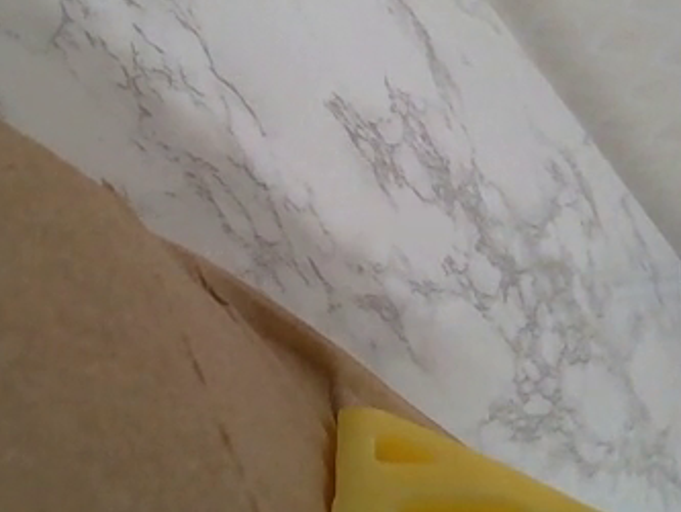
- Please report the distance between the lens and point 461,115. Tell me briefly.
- 47.4 cm or so.
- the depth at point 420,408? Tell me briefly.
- Maybe 39.7 cm.
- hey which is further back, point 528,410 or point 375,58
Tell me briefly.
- Point 528,410 is further.
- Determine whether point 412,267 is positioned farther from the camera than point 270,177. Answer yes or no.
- yes
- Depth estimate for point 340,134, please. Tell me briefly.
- That's 37.3 cm.
